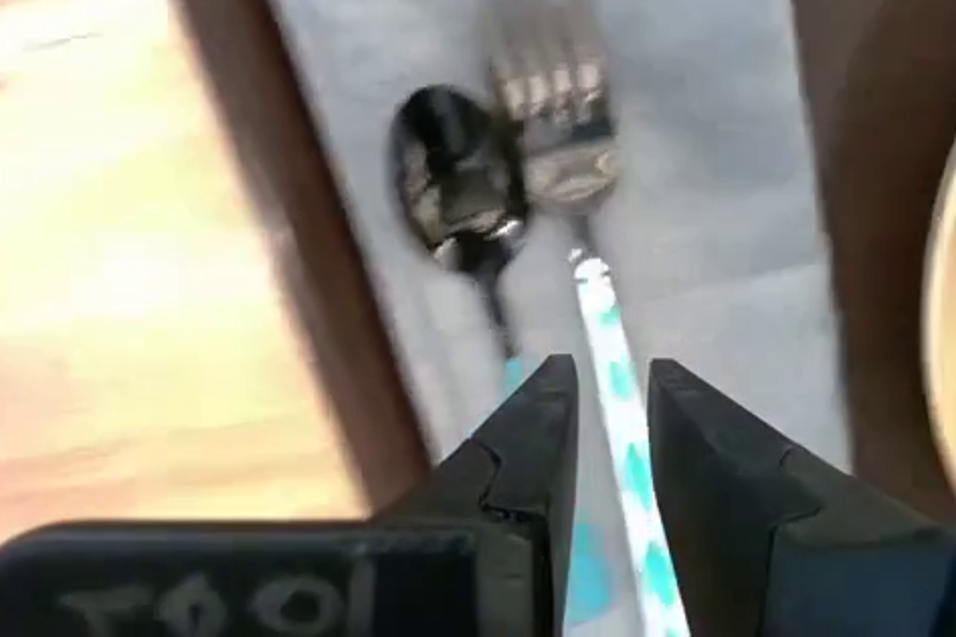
Input: Is the spoon seen at x=455, y=183 misaligned with the gripper's pointing axis by more than 3 centimetres?
(1) No
(2) Yes
Output: 2
Input: With the gripper held still, would the blue-handled fork seen at x=556, y=110 need to move right to line up with it?
(1) Yes
(2) No
Output: 1
Input: To reach the blue-handled fork seen at x=556, y=110, does the gripper need to move down or up in the image?
(1) up
(2) down
Output: 1
